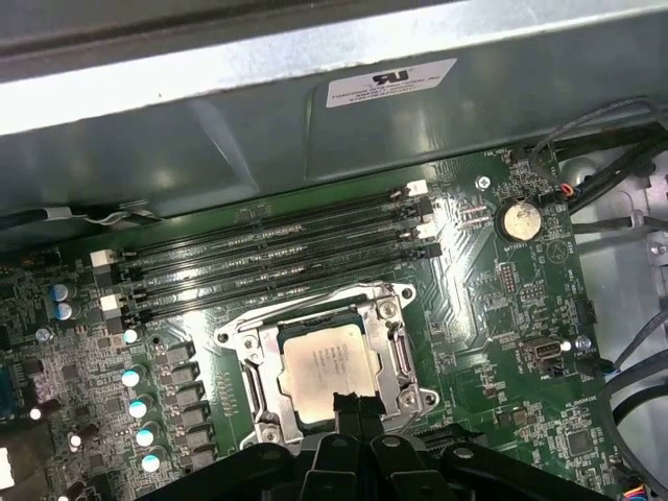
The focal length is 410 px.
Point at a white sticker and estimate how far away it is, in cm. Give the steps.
Position in the image: (409, 78)
Edges: (328, 95), (449, 70)
Span in pixels = √((449 - 328)² + (95 - 70)²) = 124 px
Real span ≈ 3.1 cm
Distance from the camera = focal length × real span / span in pixels = 410 × 3.1 / 124 = 10.2 cm
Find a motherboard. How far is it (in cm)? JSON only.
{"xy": [170, 344], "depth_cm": 20.5}
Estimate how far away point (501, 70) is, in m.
0.109
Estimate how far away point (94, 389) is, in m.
0.202
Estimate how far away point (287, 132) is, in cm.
12.2
